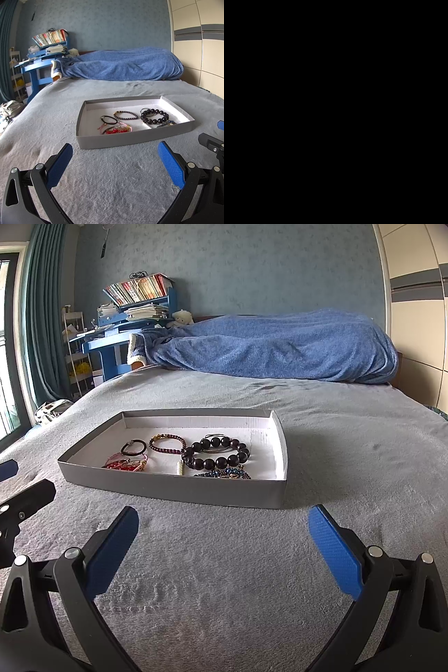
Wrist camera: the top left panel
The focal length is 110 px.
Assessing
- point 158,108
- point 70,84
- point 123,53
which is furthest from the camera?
point 123,53

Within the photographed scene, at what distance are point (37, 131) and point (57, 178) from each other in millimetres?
250

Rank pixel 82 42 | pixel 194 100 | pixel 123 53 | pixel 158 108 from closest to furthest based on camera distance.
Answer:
1. pixel 158 108
2. pixel 194 100
3. pixel 123 53
4. pixel 82 42

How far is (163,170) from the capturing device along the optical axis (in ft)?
0.486

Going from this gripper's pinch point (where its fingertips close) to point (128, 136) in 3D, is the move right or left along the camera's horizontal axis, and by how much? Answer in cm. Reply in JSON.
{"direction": "right", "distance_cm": 2.7}

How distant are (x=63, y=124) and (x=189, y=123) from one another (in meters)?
0.346

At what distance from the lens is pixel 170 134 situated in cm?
22.0

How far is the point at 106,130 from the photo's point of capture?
0.252 meters

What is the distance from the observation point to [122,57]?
1.076 m

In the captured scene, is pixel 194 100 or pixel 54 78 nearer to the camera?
pixel 194 100

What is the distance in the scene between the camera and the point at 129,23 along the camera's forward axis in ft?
4.457

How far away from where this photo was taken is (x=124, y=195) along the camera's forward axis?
11.6 cm

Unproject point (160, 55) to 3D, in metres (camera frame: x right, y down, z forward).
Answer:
(0.517, -0.622, 0.949)

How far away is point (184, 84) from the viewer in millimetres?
816

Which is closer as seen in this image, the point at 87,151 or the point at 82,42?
the point at 87,151

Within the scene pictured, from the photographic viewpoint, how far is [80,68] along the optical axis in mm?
944

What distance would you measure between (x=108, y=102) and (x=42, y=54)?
5.456ft

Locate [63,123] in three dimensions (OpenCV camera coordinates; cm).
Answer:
(-14.3, 3.4, 29.3)

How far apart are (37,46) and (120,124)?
6.211 ft

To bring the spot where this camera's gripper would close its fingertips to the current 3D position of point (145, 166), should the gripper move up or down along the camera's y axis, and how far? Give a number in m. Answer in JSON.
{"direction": "down", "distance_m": 0.059}

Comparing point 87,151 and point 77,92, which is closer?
point 87,151

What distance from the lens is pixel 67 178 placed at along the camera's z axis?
14.1 cm

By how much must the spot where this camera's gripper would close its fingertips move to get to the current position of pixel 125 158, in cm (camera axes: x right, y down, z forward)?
(2.1, 4.9, 5.4)

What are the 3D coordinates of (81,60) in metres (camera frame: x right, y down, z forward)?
(-0.382, -0.633, 1.152)

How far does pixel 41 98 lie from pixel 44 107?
139mm

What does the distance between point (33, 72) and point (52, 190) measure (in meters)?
1.976

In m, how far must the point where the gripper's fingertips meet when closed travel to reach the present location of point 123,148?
0.088
